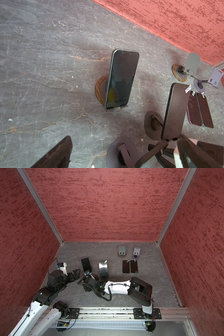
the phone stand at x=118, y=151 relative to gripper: Left by 1 cm, down by 18 cm, forward by 10 cm
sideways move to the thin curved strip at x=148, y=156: Right by 3 cm
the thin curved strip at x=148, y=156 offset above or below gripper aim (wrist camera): Down by 7 cm
